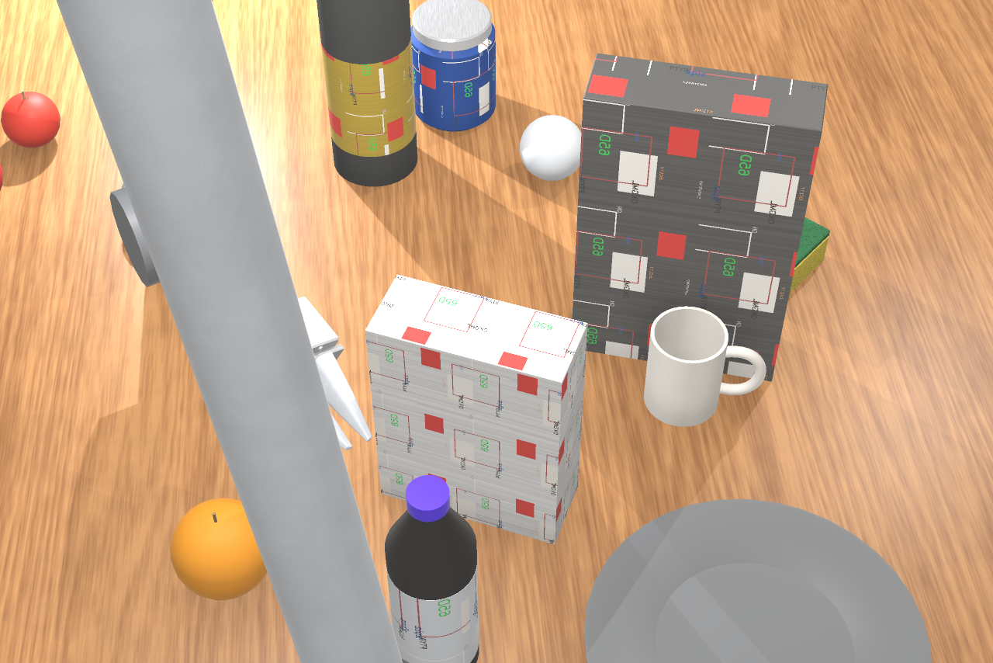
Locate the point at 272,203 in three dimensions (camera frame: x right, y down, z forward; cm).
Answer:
(-22.8, -13.1, 151.5)

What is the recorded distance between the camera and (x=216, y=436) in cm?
130.7

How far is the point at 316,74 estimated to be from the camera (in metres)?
1.661

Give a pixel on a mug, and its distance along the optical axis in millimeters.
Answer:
(692, 380), 1268 millimeters

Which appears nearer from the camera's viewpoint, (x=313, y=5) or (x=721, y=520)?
(x=721, y=520)

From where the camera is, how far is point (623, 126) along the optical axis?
3.857ft

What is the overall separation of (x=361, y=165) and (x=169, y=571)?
0.490 metres

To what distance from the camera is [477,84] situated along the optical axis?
5.082 ft

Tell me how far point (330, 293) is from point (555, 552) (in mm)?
365

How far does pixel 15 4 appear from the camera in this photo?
175.5 centimetres

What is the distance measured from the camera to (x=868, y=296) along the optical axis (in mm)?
1423

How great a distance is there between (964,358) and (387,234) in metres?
0.565

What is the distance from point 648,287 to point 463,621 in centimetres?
36.3

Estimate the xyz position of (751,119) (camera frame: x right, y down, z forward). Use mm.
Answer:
(196, -163, 1144)

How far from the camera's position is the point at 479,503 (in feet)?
4.013

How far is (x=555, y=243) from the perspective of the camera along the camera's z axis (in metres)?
1.474

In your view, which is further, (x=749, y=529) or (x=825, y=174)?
(x=825, y=174)

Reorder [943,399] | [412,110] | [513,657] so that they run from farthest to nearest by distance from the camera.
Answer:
1. [412,110]
2. [943,399]
3. [513,657]
